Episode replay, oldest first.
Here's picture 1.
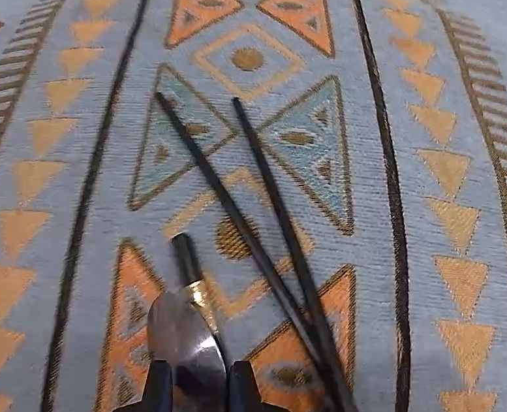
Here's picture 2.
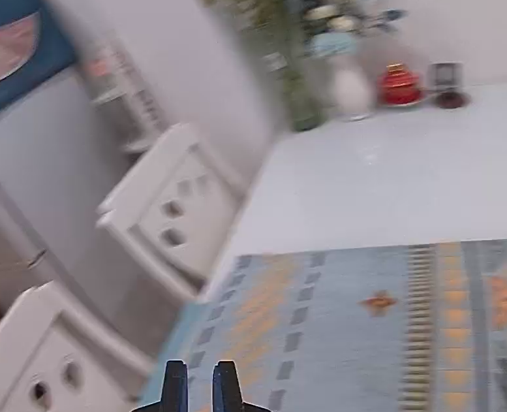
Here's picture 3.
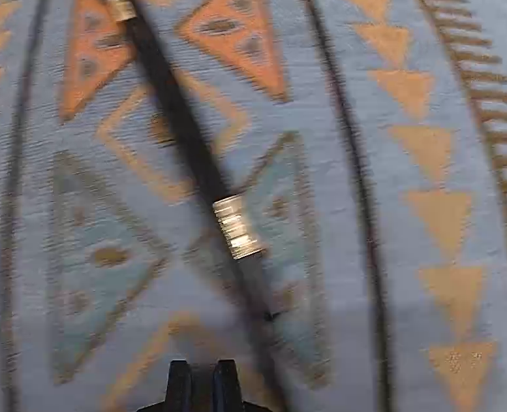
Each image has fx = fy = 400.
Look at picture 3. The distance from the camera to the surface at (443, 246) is 0.13 meters.
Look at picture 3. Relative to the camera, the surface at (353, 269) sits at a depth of 0.13 meters.
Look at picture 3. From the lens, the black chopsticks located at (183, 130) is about 0.14 meters away.
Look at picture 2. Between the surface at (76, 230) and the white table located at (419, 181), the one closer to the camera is the white table located at (419, 181).
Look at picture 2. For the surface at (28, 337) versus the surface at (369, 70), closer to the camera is the surface at (28, 337).
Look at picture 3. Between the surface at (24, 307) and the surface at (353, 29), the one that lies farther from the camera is the surface at (353, 29).
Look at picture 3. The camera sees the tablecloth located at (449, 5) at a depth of 0.17 meters.
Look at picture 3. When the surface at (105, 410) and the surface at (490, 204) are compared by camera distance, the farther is the surface at (490, 204).
